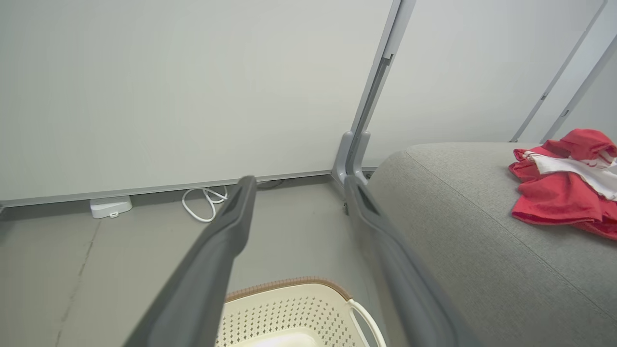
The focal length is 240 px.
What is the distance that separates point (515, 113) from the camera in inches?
46.22

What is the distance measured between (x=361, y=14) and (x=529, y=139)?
50.94 inches

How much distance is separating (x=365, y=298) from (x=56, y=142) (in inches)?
31.33

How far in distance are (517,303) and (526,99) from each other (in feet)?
4.111

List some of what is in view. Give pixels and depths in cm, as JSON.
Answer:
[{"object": "basket", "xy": [288, 308], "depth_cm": 44.1}, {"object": "clothing", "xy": [559, 203], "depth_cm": 33.9}]

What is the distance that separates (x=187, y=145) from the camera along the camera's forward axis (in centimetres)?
61.5

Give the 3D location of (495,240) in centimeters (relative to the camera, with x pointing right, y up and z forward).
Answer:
(29.2, -11.5, 36.1)

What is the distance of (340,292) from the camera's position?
1.355 feet

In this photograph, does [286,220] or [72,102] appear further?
[286,220]

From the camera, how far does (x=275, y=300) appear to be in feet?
1.367

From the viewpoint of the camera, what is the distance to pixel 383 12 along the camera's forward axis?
2.063ft

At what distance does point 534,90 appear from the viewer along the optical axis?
1.113 m

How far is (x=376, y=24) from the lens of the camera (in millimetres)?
640

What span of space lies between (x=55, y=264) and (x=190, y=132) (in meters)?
0.415

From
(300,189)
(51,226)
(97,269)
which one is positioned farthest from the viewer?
(300,189)

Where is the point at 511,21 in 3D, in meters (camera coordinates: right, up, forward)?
(0.722, 0.523, 0.802)

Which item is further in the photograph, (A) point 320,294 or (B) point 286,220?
(B) point 286,220

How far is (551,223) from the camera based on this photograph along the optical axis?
0.332 meters
